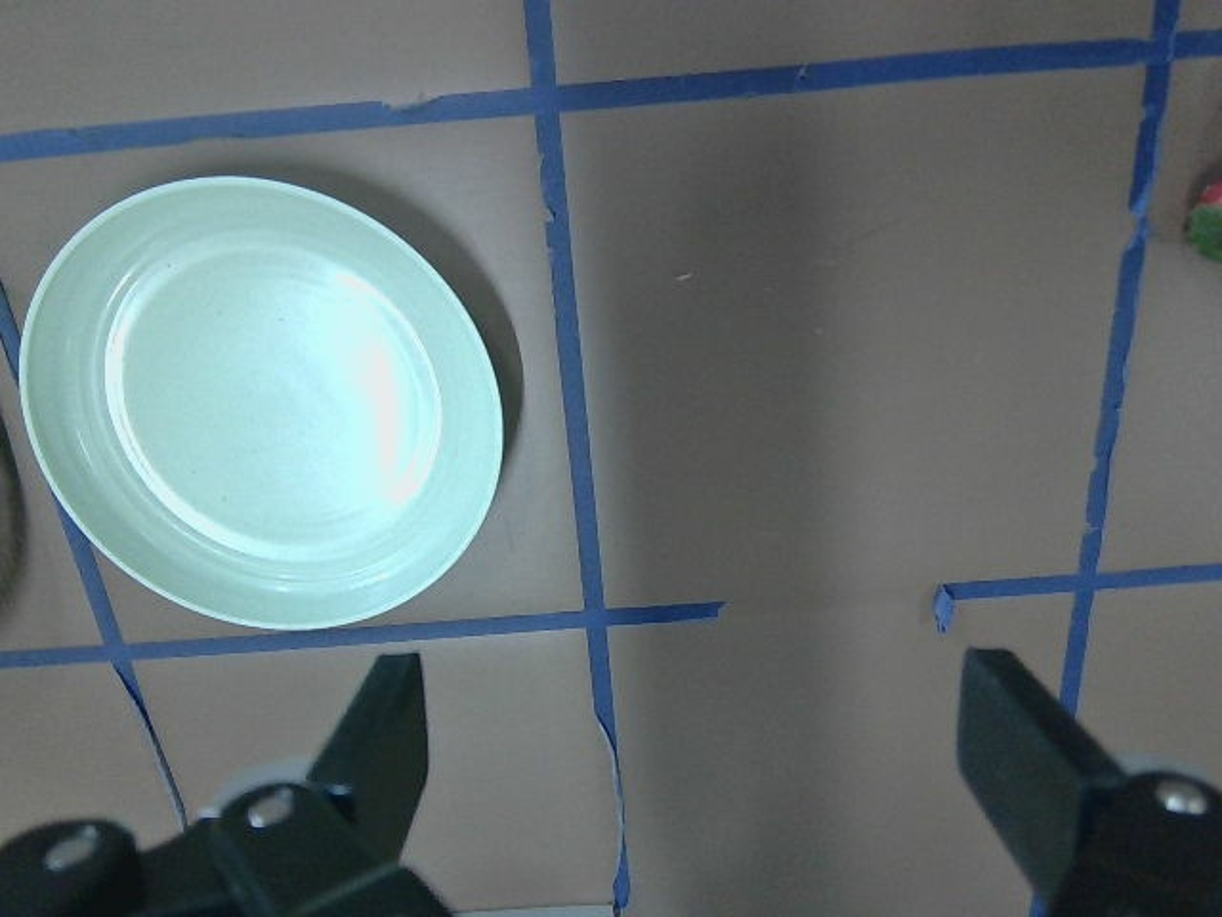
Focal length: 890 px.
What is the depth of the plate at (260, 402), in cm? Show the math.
Physical size: about 19.6 cm
Edges: (51, 263), (469, 542)
Apparent size = sqrt((469 - 51)^2 + (542 - 263)^2) = 503 px
Depth = focal length * physical size / apparent size = 890 * 19.6 / 503 = 34.7 cm
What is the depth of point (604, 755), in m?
0.467
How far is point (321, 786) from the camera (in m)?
0.108
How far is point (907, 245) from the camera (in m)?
0.368
